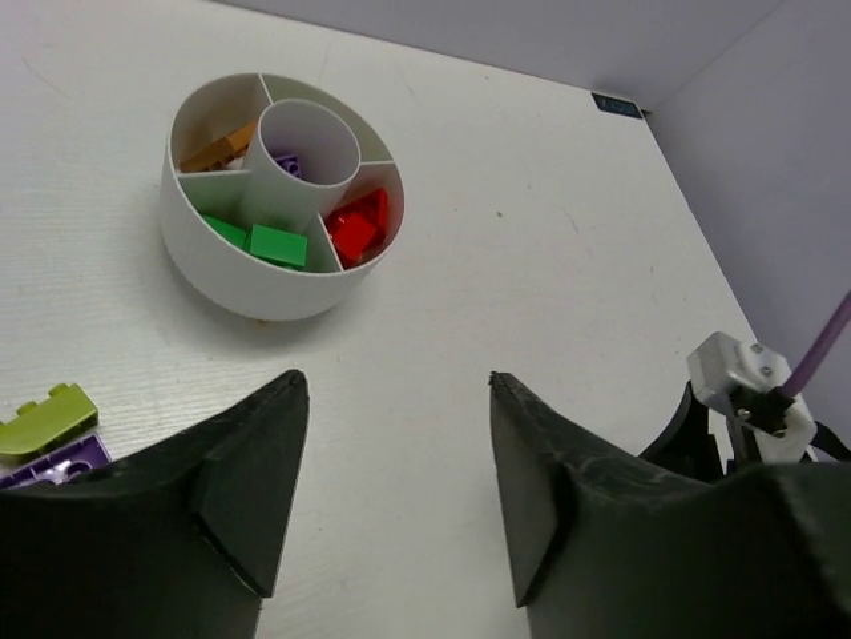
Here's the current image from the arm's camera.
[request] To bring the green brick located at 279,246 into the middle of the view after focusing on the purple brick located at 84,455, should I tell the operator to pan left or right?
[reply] right
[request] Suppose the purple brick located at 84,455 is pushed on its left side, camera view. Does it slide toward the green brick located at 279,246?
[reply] yes
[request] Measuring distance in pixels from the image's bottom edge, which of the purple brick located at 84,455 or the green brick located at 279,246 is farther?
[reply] the green brick
